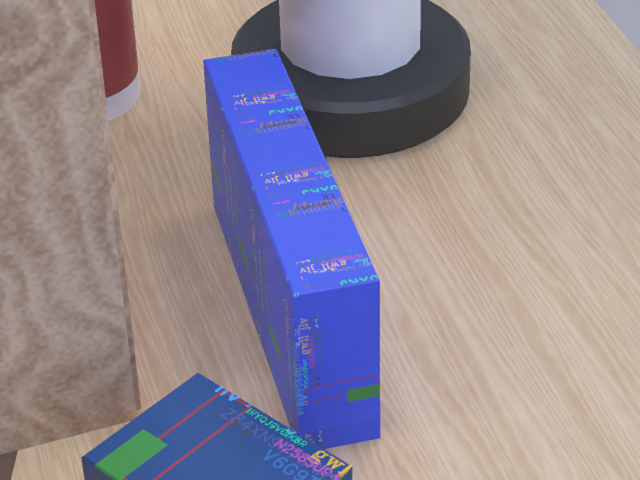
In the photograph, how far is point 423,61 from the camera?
3.120 feet

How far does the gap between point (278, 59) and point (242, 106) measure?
0.143 ft

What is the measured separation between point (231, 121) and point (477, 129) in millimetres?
196

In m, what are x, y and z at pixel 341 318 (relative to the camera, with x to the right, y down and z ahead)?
(0.009, 0.032, 0.725)

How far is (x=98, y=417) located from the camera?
0.78 m

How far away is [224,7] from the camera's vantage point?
1.07 metres

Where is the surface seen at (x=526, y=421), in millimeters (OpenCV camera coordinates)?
(91, 80, 779)

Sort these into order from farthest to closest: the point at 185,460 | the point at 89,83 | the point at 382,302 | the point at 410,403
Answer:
the point at 382,302 → the point at 410,403 → the point at 185,460 → the point at 89,83

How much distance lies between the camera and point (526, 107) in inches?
38.45

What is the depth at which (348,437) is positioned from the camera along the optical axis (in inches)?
30.19

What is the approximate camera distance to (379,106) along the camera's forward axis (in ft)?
3.02

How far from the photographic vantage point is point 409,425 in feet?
2.56

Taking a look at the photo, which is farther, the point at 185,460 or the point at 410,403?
the point at 410,403

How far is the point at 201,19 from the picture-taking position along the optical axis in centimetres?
106.0

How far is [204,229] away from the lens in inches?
35.24

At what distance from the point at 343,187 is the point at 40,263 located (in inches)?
9.51

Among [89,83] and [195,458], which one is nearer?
[89,83]

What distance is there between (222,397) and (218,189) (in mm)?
158

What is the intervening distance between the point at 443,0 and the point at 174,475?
449 millimetres

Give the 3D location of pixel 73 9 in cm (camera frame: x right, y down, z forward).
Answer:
(-9.1, -8.5, 65.6)

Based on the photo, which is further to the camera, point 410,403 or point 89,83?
point 410,403

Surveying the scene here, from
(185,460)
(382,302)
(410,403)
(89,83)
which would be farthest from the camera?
(382,302)

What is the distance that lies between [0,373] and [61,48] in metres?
0.15
